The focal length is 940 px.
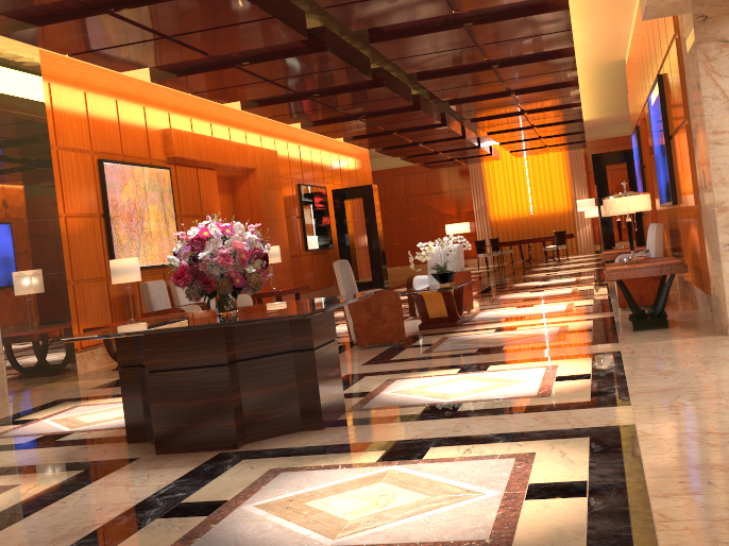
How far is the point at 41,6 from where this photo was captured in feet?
25.6

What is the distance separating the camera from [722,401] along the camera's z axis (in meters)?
5.17

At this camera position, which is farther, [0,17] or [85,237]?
[85,237]

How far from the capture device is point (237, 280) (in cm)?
589

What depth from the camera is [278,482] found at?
451cm

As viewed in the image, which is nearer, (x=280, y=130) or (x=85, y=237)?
(x=85, y=237)

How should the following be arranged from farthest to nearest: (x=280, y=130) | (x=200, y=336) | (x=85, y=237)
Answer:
(x=280, y=130) > (x=85, y=237) > (x=200, y=336)

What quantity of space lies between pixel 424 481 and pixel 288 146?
628 inches

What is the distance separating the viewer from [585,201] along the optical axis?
15.8 m

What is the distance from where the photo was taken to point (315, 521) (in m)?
3.80

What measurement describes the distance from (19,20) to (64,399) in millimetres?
3413

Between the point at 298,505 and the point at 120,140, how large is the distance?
947 cm

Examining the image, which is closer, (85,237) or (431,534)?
(431,534)

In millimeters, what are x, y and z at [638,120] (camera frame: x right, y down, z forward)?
(4739, -2643, 16259)

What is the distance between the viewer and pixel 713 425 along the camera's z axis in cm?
462

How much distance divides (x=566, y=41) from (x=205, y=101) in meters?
6.59

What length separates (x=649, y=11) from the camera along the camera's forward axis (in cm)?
778

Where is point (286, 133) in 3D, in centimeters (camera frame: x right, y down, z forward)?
(-164, -293, 1965)

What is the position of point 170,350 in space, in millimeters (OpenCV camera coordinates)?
(-1130, 448, 5496)

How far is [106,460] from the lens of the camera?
219 inches

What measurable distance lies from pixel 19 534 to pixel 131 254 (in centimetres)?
855

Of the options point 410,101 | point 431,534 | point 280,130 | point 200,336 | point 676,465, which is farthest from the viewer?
point 280,130

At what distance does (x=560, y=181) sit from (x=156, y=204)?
68.7 ft
